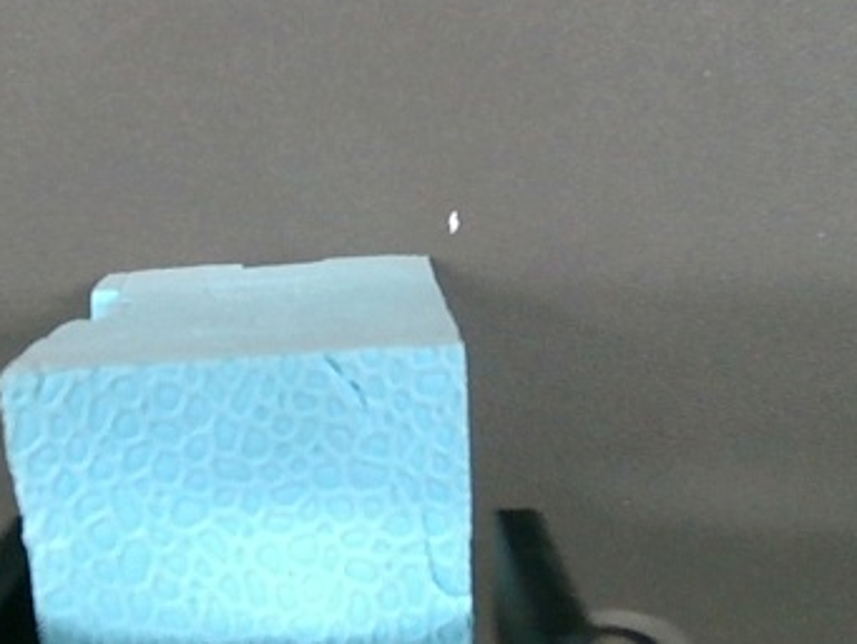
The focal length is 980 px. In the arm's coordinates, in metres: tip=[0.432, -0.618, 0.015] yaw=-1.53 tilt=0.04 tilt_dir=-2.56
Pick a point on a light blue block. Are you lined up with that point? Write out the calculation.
Light blue block: at (237, 446)
Where the gripper would land: (280, 593)
Gap right in the image ~ -0.002 m
Gap up in the image ~ 0.037 m
Image right, in the arm's axes = (cos(yaw), sin(yaw)) = (cos(-1.53), sin(-1.53)) = (0.041, -0.999)
Image up, in the arm's axes = (-sin(yaw), cos(yaw)) = (0.999, 0.041)
Move = gap right * image right + gap up * image up = -0.002 * (0.041, -0.999) + 0.037 * (0.999, 0.041) = (0.037, 0.004) m
Target = tip + move = (0.432, -0.618) + (0.037, 0.004) = (0.469, -0.614) m
Distance to move = sqrt(0.037**2 + 0.004**2) = 0.037 m
Lined up (within 0.02 m)? 0.037 >= 0.02, so no
